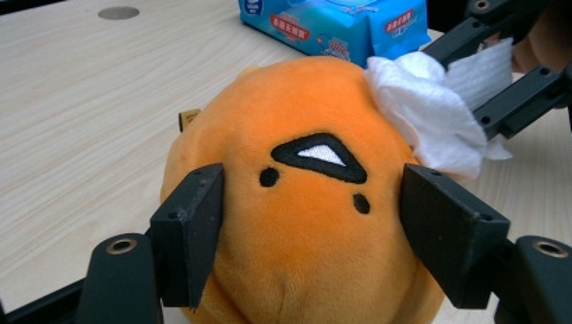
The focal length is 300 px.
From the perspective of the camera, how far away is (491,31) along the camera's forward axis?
13.9 cm

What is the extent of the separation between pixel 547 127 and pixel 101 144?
0.38 m

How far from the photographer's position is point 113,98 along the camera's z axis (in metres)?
0.26

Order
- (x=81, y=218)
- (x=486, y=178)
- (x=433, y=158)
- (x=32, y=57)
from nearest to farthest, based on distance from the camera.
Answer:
1. (x=433, y=158)
2. (x=81, y=218)
3. (x=486, y=178)
4. (x=32, y=57)

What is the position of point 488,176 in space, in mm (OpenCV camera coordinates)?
(152, 11, 224)

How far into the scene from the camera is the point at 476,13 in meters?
0.14

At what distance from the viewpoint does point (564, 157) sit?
248 millimetres

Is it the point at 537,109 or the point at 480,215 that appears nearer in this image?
the point at 480,215

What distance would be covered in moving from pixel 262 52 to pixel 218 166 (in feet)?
0.92

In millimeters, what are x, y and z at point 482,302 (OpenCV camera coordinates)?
(44, 31, 67)

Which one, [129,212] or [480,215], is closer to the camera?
[480,215]

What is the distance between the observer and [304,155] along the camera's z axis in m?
0.09

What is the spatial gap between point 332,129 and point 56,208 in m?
0.18

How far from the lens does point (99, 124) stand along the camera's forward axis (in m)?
0.23

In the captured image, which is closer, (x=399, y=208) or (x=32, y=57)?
(x=399, y=208)

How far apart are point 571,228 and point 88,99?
37.0cm

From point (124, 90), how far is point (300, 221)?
0.822 feet

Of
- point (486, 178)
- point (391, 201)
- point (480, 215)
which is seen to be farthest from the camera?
point (486, 178)

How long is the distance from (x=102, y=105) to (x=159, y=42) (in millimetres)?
123

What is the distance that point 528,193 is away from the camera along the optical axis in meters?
0.21

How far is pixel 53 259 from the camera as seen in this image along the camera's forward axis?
15.5 cm

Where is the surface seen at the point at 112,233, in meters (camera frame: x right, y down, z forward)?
(-0.097, 0.040, 0.167)

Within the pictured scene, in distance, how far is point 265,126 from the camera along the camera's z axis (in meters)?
0.09
